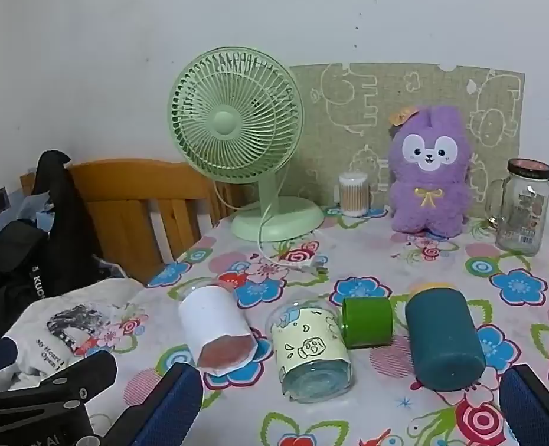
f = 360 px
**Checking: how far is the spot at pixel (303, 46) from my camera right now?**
634 millimetres.

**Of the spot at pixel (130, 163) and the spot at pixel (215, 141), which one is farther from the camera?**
The spot at pixel (130, 163).

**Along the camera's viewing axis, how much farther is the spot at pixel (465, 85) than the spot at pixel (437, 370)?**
272 millimetres.

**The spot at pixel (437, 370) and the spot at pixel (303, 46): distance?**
596 millimetres.

